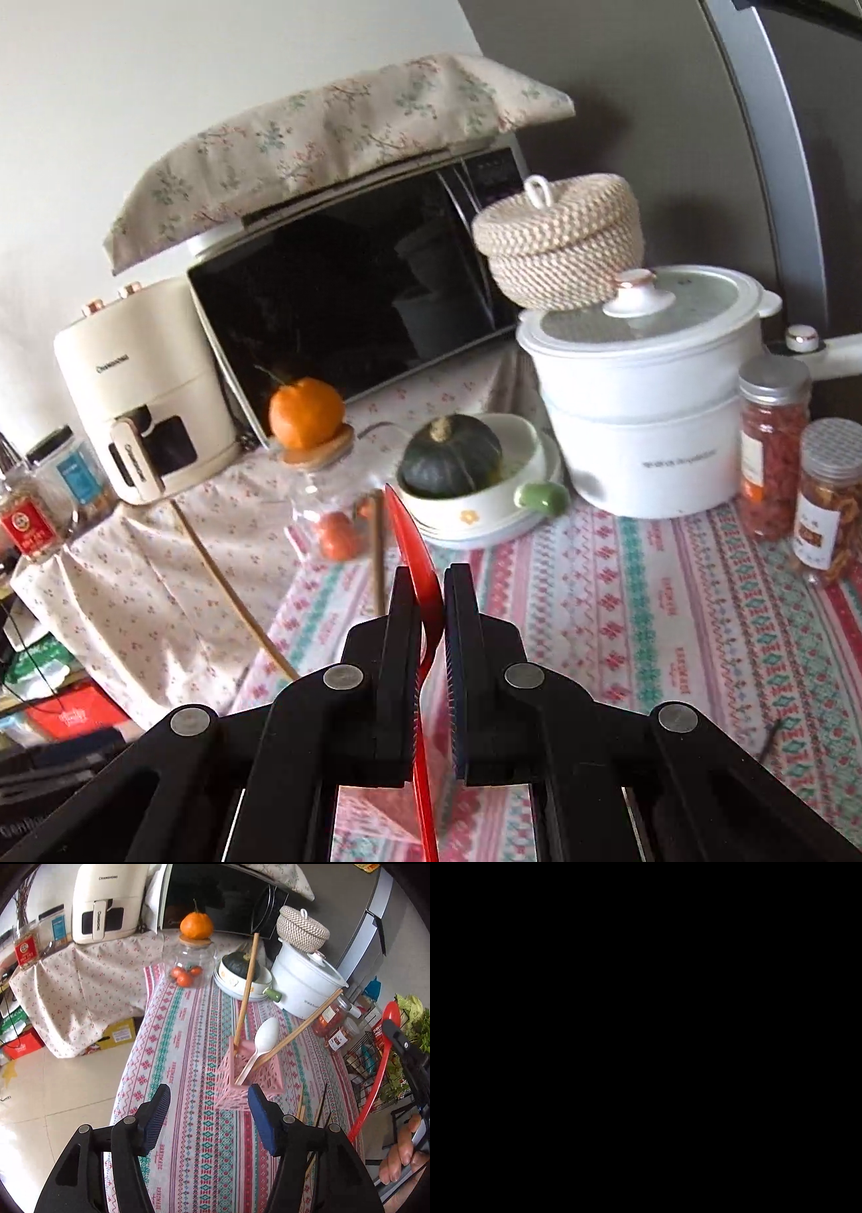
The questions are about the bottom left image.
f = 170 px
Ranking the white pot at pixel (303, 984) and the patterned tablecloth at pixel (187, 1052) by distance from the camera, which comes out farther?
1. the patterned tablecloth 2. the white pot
2
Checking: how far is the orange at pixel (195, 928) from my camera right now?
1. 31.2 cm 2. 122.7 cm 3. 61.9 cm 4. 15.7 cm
1
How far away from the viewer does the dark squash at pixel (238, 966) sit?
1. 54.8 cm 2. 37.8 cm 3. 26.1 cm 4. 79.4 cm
2
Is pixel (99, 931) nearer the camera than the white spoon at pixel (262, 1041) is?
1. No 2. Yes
1
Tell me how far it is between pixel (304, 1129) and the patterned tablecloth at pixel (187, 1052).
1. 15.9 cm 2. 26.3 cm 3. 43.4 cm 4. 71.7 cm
2
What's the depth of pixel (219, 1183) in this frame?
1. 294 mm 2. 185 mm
2
